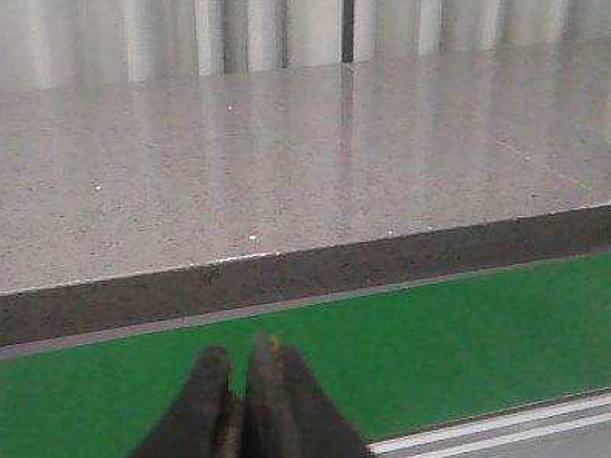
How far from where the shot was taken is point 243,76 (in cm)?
118.1

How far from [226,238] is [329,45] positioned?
0.728 m

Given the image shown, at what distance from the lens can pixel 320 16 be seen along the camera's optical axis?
1.234 m

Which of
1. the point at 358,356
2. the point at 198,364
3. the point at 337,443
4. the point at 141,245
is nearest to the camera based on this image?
the point at 337,443

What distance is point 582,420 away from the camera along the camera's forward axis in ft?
1.498

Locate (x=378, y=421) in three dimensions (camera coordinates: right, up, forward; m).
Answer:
(0.041, -0.109, 0.433)

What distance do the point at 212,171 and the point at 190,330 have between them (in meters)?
0.271

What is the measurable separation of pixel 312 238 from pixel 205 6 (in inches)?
26.53

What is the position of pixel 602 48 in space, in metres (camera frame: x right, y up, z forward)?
(0.497, 0.303, 1.320)

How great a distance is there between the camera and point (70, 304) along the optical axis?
54.1 cm

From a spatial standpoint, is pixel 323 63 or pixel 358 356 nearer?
pixel 358 356

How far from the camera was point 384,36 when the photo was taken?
129.2 cm

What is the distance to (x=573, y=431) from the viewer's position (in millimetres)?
461

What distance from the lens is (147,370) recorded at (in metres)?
0.477

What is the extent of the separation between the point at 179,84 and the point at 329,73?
0.236 meters

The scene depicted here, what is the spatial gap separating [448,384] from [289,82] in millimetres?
754

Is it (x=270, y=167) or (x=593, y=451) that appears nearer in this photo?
(x=593, y=451)

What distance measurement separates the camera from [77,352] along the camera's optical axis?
495 mm

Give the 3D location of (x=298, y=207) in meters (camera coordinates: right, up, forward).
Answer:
(-0.006, 0.019, 0.664)

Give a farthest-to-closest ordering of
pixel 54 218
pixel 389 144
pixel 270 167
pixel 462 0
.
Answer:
pixel 462 0, pixel 389 144, pixel 270 167, pixel 54 218

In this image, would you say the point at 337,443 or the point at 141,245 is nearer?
the point at 337,443

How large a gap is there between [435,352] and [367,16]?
878 mm

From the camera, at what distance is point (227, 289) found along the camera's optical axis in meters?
0.577
